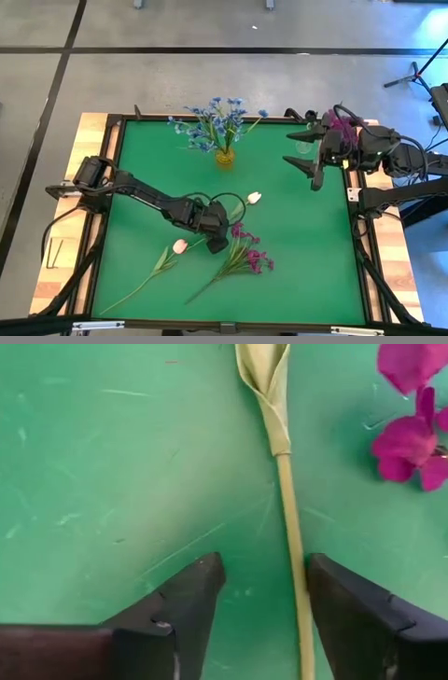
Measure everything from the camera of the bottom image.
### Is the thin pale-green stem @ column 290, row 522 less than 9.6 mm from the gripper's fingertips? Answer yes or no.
no

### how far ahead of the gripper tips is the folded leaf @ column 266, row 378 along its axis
0.013 m or so.

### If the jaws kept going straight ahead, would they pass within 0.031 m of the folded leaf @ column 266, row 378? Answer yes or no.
no

